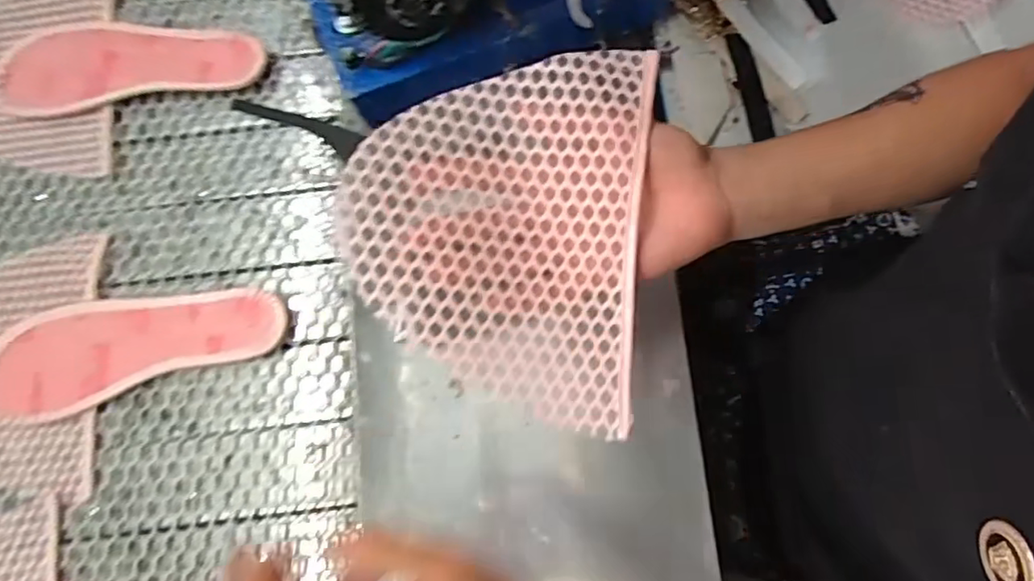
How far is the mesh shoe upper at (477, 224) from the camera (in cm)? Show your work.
Opposite edges: (606, 51), (606, 441)
True span ≈ 21.1 cm
Apparent span = 441 - 51 = 390 px
Focal length ≈ 570 px
Distance = focal length * true span / apparent span = 570 * 21.1 / 390 = 30.8 cm
